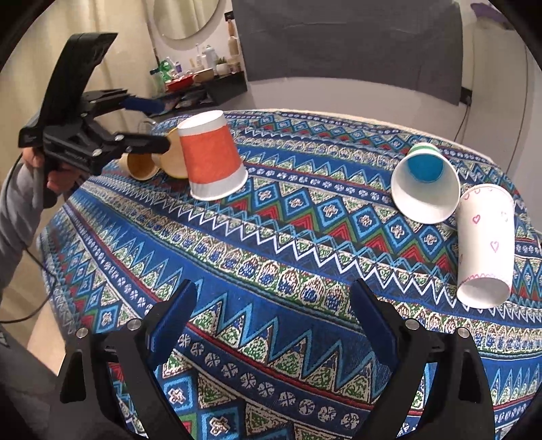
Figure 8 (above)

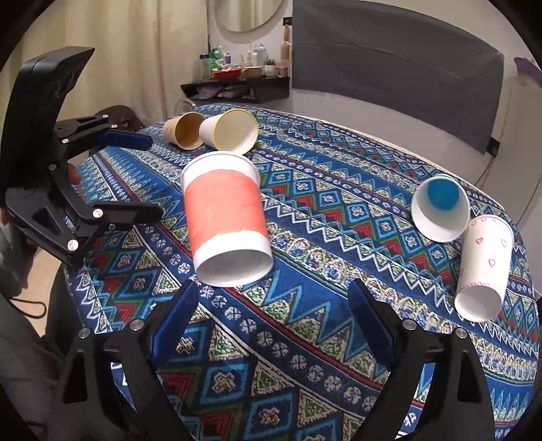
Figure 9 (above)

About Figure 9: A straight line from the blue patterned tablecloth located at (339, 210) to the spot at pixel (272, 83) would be 104.0 cm long.
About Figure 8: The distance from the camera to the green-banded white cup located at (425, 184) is 20.8 cm.
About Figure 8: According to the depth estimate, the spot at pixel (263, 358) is 11.9 cm from the camera.
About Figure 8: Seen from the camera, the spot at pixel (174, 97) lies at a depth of 93.8 cm.
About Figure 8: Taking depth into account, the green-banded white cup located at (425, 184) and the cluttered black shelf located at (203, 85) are 101.5 cm apart.
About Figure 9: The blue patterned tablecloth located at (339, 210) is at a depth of 22.2 cm.
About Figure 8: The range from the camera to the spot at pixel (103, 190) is 32.3 cm.
